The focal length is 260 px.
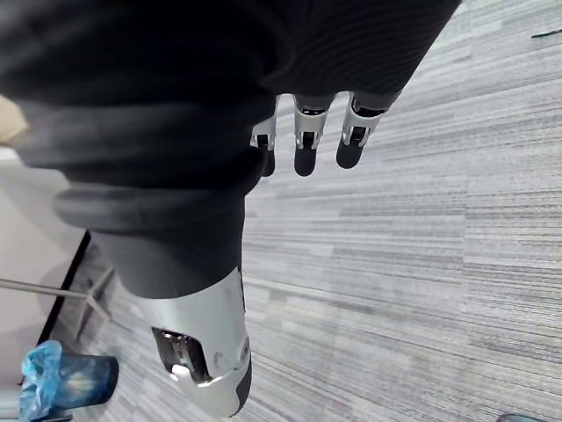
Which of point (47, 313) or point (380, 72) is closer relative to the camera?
point (380, 72)

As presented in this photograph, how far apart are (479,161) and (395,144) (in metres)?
0.175

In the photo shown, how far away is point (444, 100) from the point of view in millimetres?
604

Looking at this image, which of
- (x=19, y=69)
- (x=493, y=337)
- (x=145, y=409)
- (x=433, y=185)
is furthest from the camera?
(x=145, y=409)

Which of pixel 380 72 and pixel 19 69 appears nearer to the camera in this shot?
pixel 19 69

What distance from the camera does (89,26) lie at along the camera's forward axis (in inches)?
1.35

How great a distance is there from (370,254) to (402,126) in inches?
12.86

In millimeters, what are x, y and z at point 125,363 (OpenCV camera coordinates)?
(-527, 505, 937)

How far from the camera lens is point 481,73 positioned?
1.894ft

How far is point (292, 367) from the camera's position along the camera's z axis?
23.16 inches

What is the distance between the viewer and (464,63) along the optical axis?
607 millimetres

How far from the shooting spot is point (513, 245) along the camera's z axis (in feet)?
1.456

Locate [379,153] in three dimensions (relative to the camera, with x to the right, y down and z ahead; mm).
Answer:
(261, -167, 655)

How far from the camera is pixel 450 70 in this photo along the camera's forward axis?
62.0 centimetres

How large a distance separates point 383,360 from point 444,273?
0.647 feet

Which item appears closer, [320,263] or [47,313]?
[320,263]

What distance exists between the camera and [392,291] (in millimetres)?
526

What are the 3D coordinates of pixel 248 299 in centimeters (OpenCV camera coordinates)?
(-6.9, 21.6, 73.2)

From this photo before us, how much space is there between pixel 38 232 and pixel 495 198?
202.7 centimetres

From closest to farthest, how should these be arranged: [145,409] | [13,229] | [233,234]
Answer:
[233,234] → [145,409] → [13,229]

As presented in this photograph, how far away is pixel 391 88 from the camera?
81mm

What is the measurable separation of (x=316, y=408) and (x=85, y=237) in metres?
1.681

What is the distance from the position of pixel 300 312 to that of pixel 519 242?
434mm
